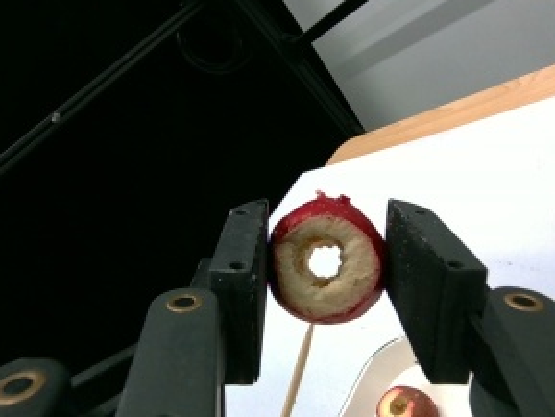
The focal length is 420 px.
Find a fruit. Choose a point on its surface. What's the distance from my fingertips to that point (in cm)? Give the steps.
Where the fingertips would meet: pixel (323, 241), depth ≈ 11.2 cm
Fruit: pixel (406, 406), depth ≈ 20.9 cm
Ahead = object depth - fingertip depth = 20.9 - 11.2 = 9.7 cm
Right of the fingertips ≈ 4.9 cm
Down from the fingertips ≈ 9.1 cm
Straight-line distance = sqrt(ahead^2 + right^2 + down^2) = sqrt(9.7^2 + 4.9^2 + 9.1^2) = 14.2 cm
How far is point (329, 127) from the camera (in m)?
1.576
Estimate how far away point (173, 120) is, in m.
1.359
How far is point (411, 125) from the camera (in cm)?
52.1
